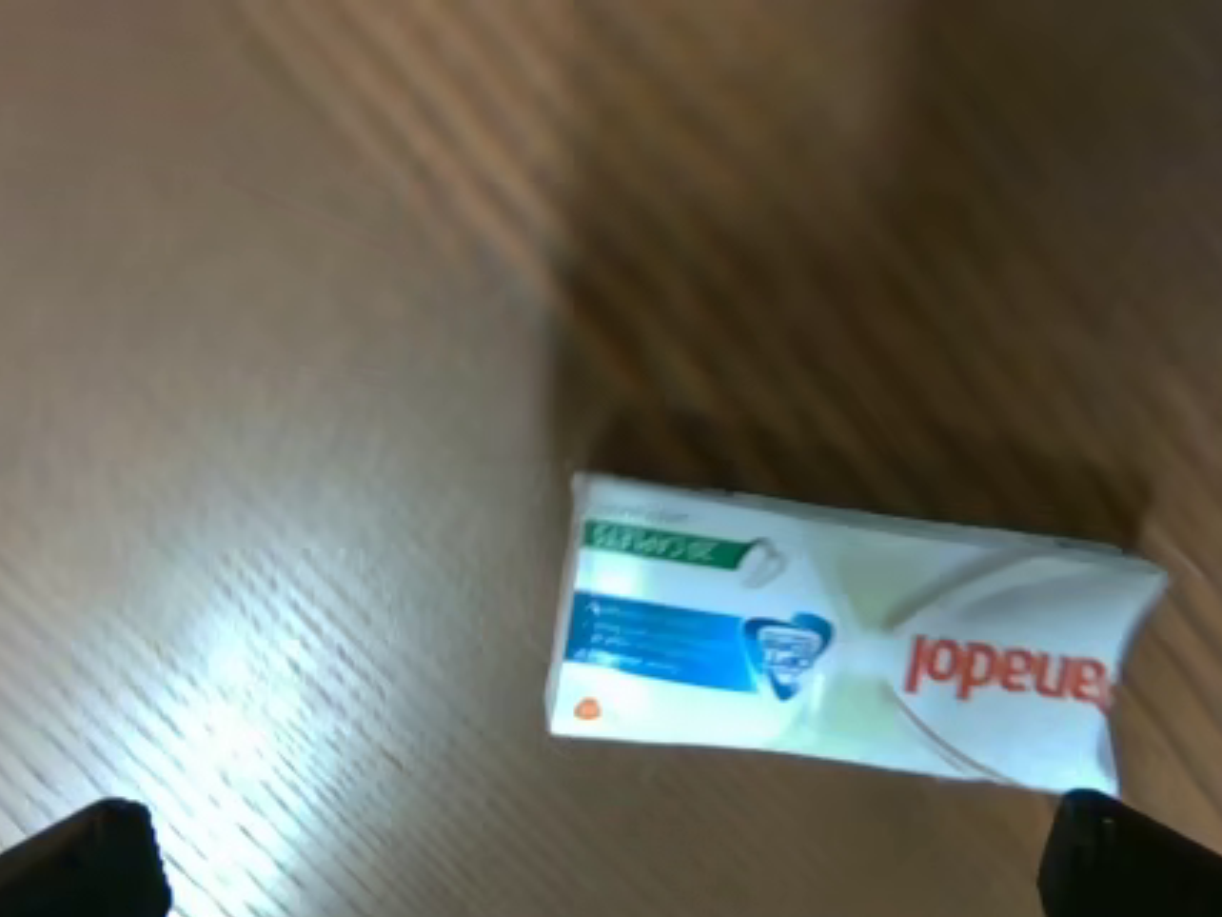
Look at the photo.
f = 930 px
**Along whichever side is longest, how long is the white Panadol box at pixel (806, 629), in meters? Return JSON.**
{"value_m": 0.110}

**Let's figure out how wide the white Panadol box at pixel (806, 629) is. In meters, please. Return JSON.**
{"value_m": 0.048}

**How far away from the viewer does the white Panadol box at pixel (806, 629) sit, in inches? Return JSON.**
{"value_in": 7.0}

